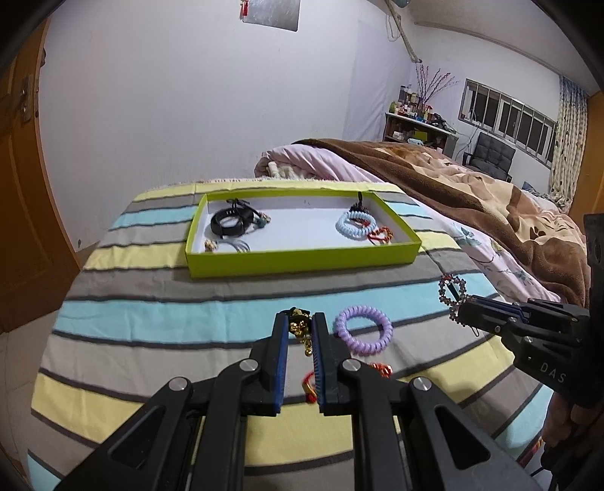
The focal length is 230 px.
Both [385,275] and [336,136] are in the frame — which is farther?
[336,136]

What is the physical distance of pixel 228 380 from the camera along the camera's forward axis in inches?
2.59

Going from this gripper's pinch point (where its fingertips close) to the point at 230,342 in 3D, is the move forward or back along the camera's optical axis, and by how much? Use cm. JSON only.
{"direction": "forward", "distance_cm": 4.9}

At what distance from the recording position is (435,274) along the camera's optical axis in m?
0.27

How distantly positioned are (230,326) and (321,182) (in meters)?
0.36

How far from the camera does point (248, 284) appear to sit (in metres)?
0.23

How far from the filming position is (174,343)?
0.555 ft

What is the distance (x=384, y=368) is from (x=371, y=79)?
2.28 metres

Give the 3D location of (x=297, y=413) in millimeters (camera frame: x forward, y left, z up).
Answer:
(140, 1, -109)

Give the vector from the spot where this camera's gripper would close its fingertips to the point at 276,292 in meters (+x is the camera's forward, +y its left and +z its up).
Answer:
(0.097, 0.021, 0.002)

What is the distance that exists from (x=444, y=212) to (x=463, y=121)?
7.140 feet

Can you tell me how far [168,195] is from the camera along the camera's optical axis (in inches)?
14.98

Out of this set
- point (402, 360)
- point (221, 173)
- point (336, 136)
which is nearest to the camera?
point (402, 360)

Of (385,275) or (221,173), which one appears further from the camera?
(221,173)

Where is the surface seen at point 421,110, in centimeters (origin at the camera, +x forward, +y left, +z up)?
(191.2, -136.1, 164.7)

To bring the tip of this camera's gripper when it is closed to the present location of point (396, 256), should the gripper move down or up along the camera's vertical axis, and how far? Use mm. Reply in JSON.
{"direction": "up", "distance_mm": 39}

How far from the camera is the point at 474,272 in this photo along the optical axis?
0.28 metres

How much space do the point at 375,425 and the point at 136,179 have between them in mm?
1312

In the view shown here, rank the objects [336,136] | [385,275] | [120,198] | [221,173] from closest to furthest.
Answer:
1. [385,275]
2. [120,198]
3. [221,173]
4. [336,136]

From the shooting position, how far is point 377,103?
178.5 cm

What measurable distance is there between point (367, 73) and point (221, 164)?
152.4 cm

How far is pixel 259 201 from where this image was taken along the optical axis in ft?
1.13

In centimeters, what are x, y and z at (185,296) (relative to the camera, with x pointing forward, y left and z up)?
(20.9, 11.2, -3.6)

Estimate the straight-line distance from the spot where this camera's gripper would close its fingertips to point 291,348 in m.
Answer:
0.06

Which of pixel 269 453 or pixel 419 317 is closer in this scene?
pixel 269 453

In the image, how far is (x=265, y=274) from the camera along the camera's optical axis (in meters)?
0.24

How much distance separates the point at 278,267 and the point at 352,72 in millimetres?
1958
